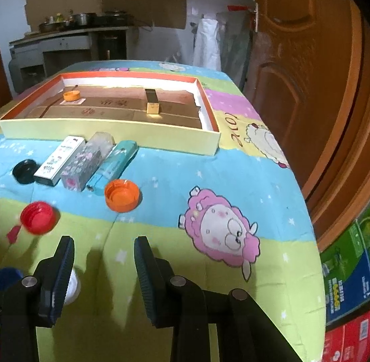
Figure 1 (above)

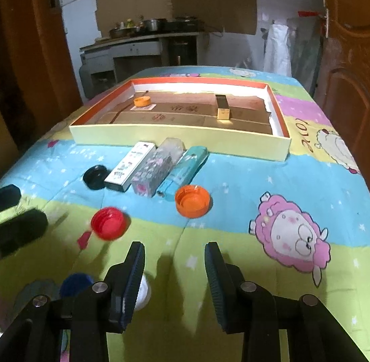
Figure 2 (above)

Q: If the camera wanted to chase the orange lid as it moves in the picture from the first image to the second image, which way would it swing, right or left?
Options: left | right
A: right
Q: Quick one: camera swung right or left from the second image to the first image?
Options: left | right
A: right
